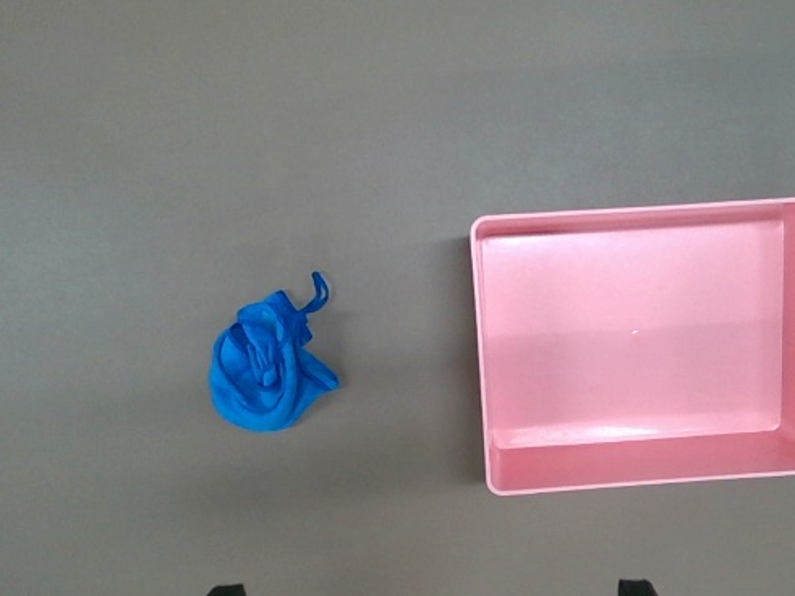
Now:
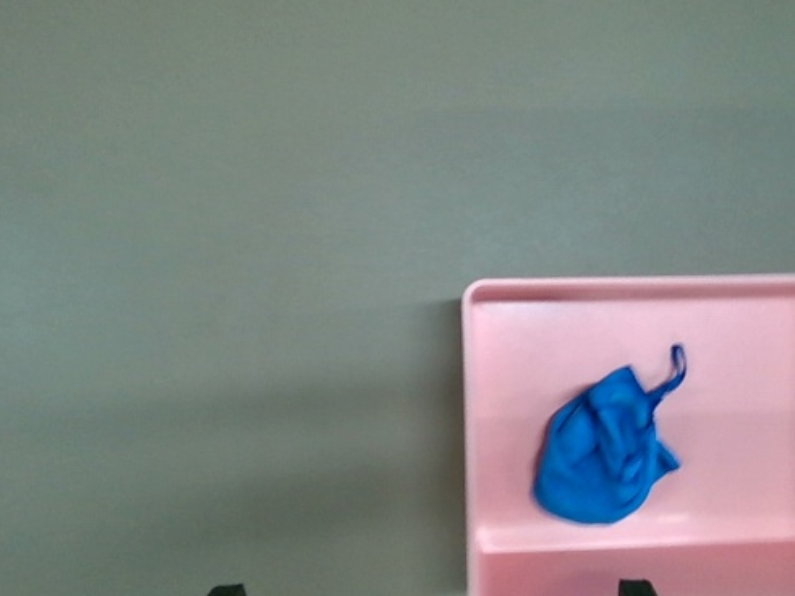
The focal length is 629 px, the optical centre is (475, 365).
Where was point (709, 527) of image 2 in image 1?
[691, 422]
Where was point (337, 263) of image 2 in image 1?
[367, 210]
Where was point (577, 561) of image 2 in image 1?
[578, 453]
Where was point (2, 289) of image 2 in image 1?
[95, 246]
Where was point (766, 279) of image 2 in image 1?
[726, 205]
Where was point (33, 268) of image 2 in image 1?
[118, 227]
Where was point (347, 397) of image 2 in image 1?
[381, 324]
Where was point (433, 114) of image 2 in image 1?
[441, 78]
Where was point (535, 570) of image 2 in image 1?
[543, 461]
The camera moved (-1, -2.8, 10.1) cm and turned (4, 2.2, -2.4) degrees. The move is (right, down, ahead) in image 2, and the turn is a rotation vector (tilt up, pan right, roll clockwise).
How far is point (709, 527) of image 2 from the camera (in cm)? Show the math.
In image 1: (691, 422)
Lens distortion: small
With the camera's turn undone = (691, 422) rotated by (-4, -2.2, 2.4) degrees = (663, 474)
Disparity in y = 474 - 527 = -53 px
Pixels from centre = 474 - 365 = 109 px
Depth = (focal length · move down - pixels from centre · move ahead) / disparity = (629 · (-2.8) - 109 · 10.1) / (-53) = (-1761.2 - 1100.9) / (-53) = -2862.1 / (-53) = 54.0 cm
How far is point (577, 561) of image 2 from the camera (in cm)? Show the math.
In image 1: (578, 453)
Lens distortion: small
With the camera's turn undone = (578, 453) rotated by (-4, -2.2, 2.4) degrees = (550, 501)
Disparity in y = 501 - 561 = -60 px
Pixels from centre = 501 - 365 = 136 px
Depth = (focal length · move down - pixels from centre · move ahead) / disparity = (629 · (-2.8) - 136 · 10.1) / (-60) = (-1761.2 - 1373.6) / (-60) = -3134.8 / (-60) = 52.2 cm
